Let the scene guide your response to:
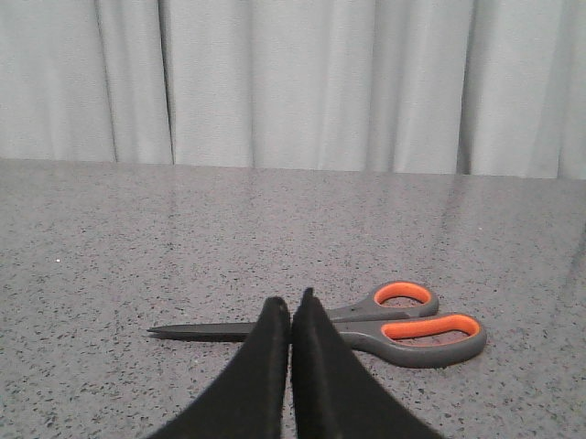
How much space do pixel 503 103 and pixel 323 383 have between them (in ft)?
2.06

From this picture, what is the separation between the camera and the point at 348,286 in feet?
1.10

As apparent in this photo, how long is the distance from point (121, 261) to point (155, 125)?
0.840 ft

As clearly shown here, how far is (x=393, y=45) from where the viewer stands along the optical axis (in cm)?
58.4

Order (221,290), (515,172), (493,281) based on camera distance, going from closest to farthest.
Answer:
(221,290), (493,281), (515,172)

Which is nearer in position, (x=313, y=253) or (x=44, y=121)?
(x=313, y=253)

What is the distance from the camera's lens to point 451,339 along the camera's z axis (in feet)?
0.94

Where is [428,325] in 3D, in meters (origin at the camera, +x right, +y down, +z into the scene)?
(0.084, 0.077, 0.283)

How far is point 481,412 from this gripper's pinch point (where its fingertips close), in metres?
0.16

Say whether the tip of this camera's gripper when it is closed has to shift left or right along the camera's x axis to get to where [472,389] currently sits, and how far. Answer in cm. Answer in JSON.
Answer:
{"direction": "right", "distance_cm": 9.6}

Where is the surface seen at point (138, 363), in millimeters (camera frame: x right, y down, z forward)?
(-84, 88, 246)

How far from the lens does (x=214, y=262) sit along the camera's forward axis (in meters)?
0.36

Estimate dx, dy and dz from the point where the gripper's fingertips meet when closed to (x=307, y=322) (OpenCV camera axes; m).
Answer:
(0.003, -0.007, -0.019)

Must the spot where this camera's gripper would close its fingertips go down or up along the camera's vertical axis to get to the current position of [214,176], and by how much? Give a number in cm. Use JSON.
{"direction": "up", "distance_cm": 6.5}

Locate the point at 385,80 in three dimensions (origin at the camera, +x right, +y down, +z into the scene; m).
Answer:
(0.122, -0.160, 0.601)

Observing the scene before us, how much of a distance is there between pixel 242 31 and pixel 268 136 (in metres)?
0.14

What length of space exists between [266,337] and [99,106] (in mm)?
532

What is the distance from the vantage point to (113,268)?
33.8 cm

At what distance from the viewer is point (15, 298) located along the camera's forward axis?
0.972ft

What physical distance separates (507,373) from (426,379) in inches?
1.95

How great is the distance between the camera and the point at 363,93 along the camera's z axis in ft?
1.91

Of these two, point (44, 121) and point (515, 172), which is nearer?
point (44, 121)

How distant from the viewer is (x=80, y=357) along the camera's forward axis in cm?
24.8

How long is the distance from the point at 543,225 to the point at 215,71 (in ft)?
1.33

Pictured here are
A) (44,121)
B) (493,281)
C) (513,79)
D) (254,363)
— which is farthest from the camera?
(513,79)

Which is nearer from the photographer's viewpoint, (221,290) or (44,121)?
(221,290)

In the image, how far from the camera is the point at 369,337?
0.869 ft
